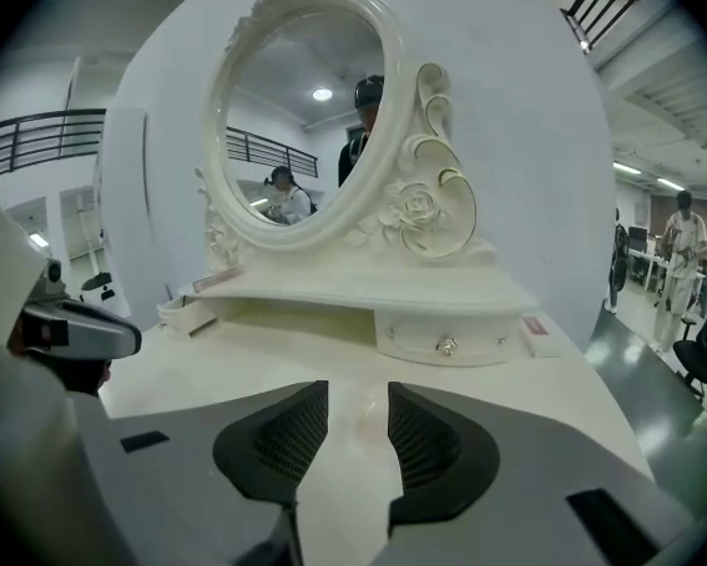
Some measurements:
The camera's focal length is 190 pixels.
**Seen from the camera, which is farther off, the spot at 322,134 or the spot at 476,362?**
the spot at 322,134

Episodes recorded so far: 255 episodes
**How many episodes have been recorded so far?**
255 episodes

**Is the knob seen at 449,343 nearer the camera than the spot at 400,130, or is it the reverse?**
the knob seen at 449,343

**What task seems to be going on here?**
Someone seems to be using hand-held grippers to work at a white dressing table, though nothing is being gripped yet.

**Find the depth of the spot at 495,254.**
about 244 mm

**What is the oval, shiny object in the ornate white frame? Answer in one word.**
Mirror

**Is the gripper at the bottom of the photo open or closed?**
The gripper is open, with a gap between its two jaws.

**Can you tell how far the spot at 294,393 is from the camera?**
about 79 mm

